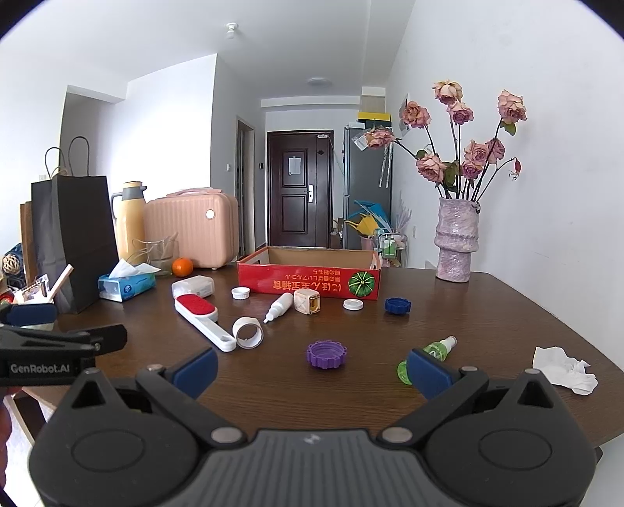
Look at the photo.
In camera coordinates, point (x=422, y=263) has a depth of 1862 mm.
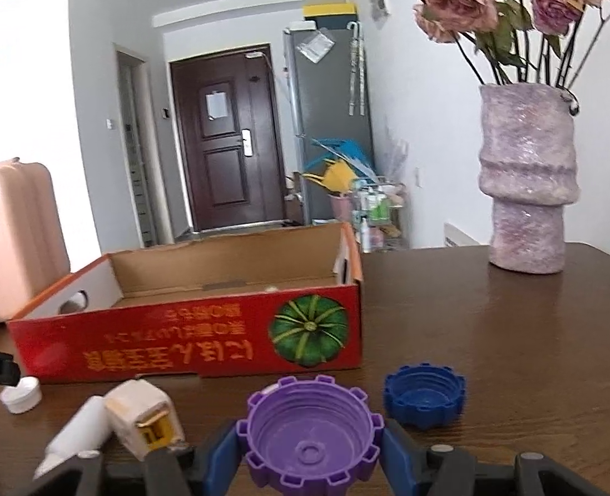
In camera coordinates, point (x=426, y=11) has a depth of 404 mm.
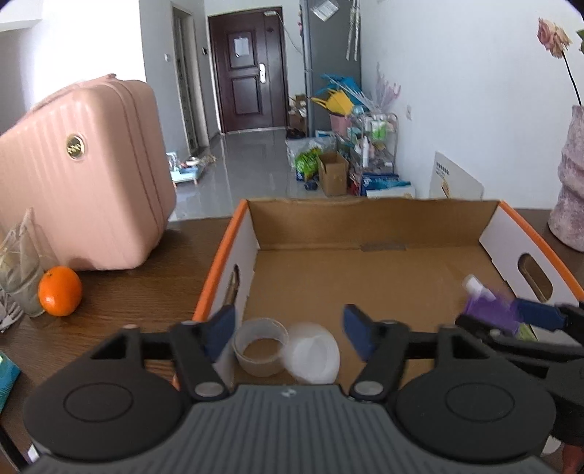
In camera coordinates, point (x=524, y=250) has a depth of 223 mm.
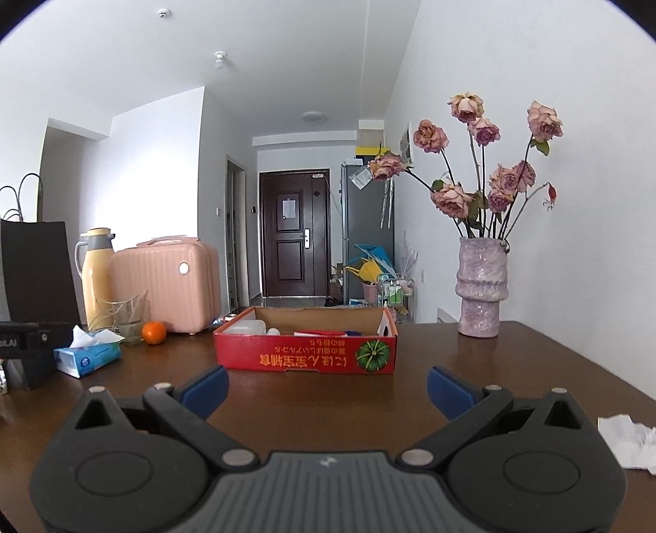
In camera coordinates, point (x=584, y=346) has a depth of 500 mm.
